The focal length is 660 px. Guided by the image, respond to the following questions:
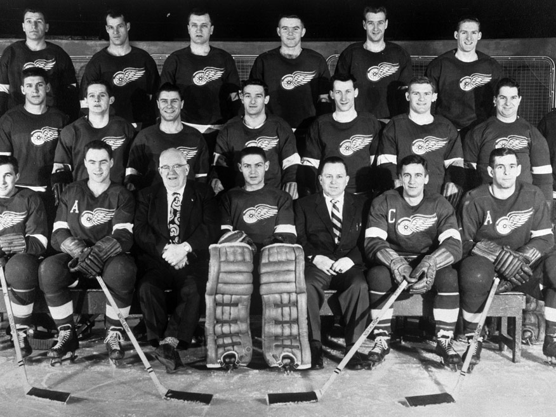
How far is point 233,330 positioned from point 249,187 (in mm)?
897

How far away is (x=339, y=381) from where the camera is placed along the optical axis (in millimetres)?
3096

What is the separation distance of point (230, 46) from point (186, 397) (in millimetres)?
4796

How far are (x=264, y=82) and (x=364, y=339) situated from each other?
6.55 ft

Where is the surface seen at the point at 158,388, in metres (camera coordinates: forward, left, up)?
(2.88, 0.52, -0.78)

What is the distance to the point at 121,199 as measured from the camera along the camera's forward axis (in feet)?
12.1

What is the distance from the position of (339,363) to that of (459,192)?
4.49 feet

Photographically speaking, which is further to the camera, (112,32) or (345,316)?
(112,32)

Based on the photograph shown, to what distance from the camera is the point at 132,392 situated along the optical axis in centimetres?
293

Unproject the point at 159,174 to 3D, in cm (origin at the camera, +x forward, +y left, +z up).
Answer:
(404, 72, 21)

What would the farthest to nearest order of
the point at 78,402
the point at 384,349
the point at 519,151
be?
1. the point at 519,151
2. the point at 384,349
3. the point at 78,402

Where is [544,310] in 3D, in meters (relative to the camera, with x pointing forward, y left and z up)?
(3.85, -1.54, -0.59)

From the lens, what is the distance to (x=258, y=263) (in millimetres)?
3636

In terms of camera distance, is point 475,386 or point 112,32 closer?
point 475,386

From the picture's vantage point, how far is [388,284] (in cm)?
342

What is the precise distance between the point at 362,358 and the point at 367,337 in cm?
14

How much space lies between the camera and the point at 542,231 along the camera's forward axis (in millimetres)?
3637

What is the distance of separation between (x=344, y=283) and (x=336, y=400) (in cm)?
77

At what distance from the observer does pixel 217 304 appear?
3.32 metres

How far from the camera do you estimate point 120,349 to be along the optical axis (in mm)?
3341

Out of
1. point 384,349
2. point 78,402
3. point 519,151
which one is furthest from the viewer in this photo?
point 519,151

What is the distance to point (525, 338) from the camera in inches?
149

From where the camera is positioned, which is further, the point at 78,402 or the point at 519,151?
the point at 519,151
